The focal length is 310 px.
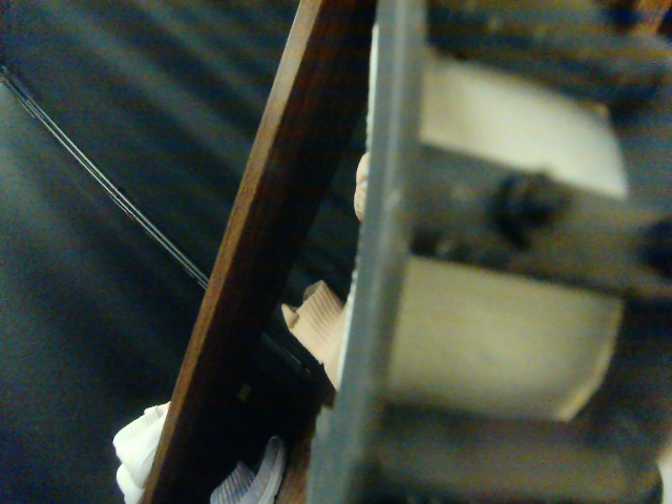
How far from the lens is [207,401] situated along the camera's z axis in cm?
28.3

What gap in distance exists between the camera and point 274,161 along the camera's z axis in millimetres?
201

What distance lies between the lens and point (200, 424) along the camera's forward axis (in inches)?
11.54

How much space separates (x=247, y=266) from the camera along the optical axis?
229mm

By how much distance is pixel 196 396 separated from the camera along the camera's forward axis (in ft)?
0.873
